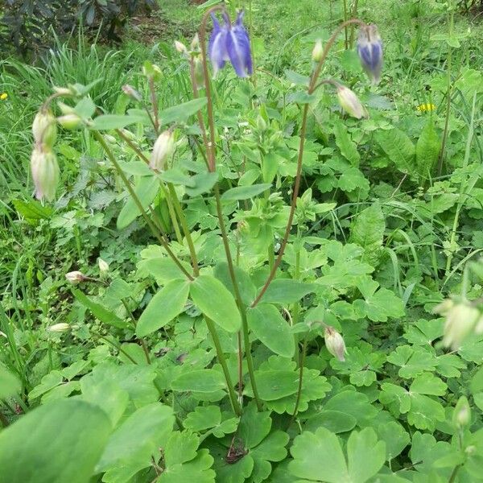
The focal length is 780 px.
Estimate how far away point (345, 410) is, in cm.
69.6
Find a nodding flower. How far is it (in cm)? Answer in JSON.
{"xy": [230, 46], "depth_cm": 58.8}
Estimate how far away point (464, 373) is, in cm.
77.7
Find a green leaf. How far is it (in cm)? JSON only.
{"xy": [136, 443], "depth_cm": 44.0}
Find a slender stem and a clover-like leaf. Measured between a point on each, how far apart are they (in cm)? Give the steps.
Slender stem: at (301, 156), depth ≈ 61.7 cm
Clover-like leaf: at (332, 458), depth ≈ 59.7 cm
Offset across the image ≈ 23.6 cm
Depth offset = 61.7 - 59.7 = 2.0 cm
Total distance = sqrt(offset across the image^2 + depth offset^2) = sqrt(23.6^2 + 2.0^2) = 23.7 cm
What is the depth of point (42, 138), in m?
0.55
